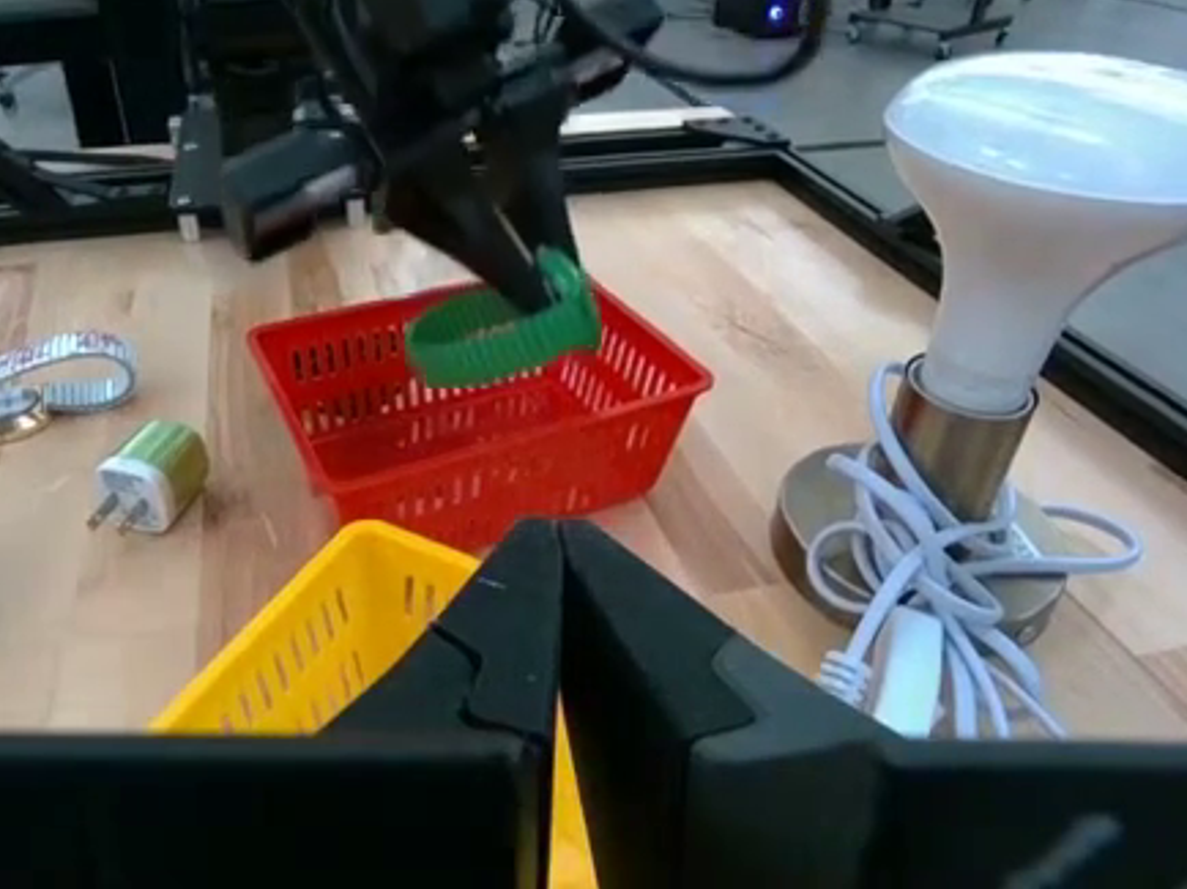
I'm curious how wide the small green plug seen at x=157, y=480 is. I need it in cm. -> about 3.9 cm
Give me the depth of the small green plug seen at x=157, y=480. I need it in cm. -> about 33.1 cm
